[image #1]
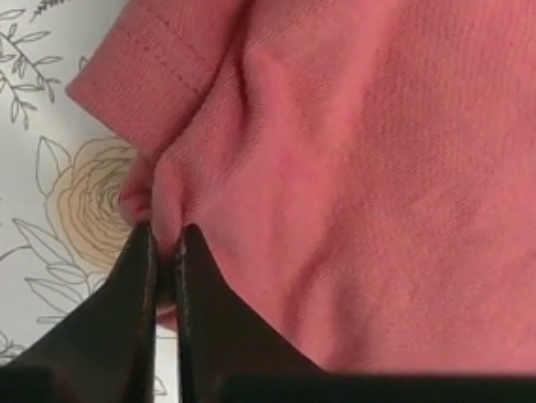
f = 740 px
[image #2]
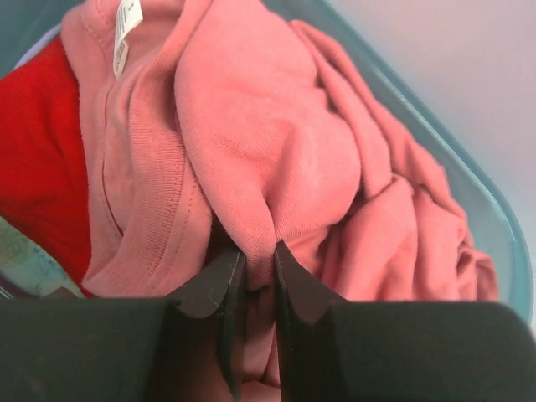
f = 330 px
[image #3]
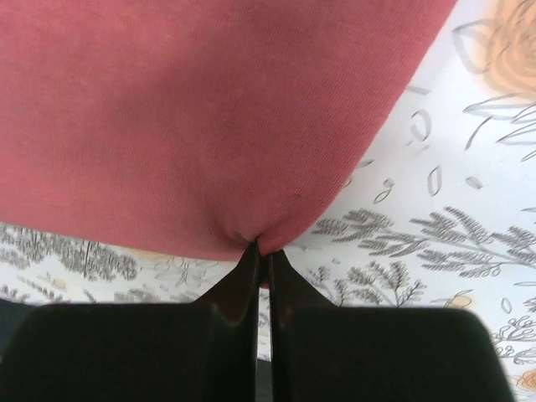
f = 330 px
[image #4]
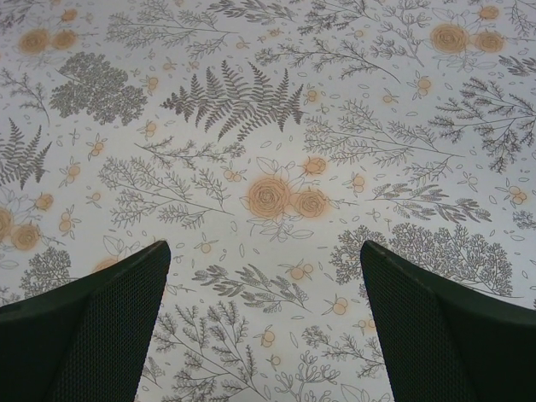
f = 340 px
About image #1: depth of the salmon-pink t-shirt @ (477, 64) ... 14.7 cm
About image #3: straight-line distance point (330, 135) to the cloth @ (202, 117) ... 4.4 cm
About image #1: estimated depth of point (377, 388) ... 3.5 cm
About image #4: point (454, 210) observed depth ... 30.8 cm
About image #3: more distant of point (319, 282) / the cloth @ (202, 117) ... point (319, 282)
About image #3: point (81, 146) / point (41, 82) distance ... 2.4 cm
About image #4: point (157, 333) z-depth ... 30.0 cm
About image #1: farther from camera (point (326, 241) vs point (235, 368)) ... point (326, 241)
